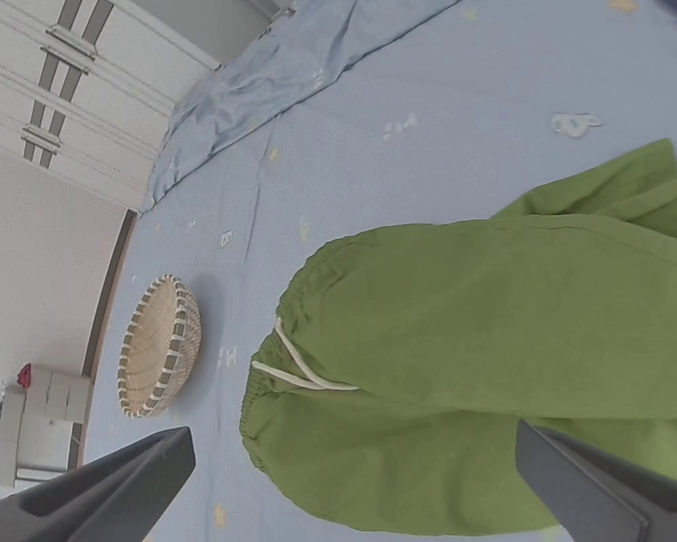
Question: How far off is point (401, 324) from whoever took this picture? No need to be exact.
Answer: 27 centimetres

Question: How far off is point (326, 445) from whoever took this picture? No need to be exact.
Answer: 32 centimetres

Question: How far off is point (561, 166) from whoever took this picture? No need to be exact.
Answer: 28 centimetres

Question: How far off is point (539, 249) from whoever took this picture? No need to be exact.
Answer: 22 centimetres

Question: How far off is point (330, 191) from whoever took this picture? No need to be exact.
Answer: 50 centimetres

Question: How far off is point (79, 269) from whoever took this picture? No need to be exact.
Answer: 272 centimetres

